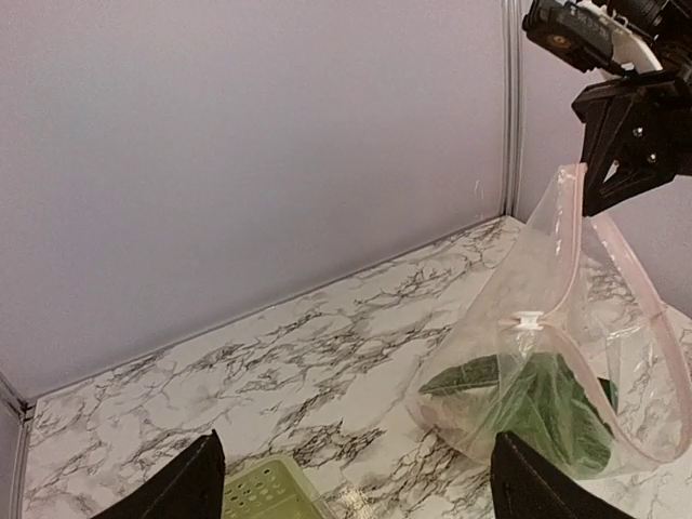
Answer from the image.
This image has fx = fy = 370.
In camera coordinates, the surface at (x=105, y=28) has a depth of 35.3 cm.
A string stretched from the surface at (x=484, y=482) to the surface at (x=105, y=28) would measure 75.1 cm.
Looking through the camera, the surface at (x=484, y=482) is about 33.5 cm away.
Relative to the camera, the surface at (x=635, y=361) is deeper than the surface at (x=584, y=161) by 23.0 cm.
The additional distance from the camera to the surface at (x=423, y=241), beyond the surface at (x=83, y=296), is 28.9 cm.
Along the camera's viewing axis, the surface at (x=600, y=194) is 19.0 cm out.
